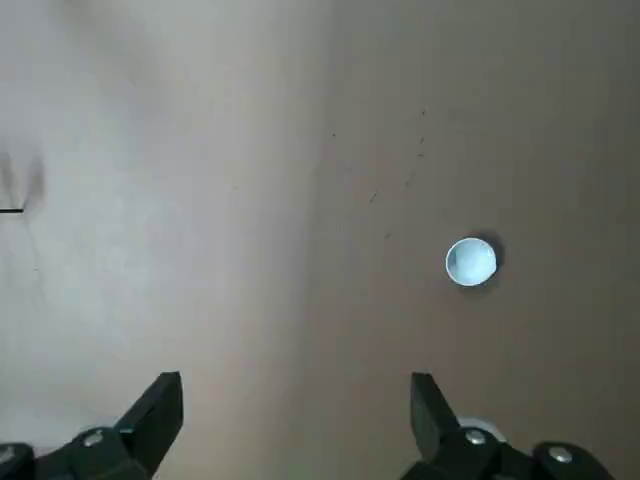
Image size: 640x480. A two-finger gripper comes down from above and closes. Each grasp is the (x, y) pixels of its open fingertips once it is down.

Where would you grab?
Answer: [[446, 283], [488, 235]]

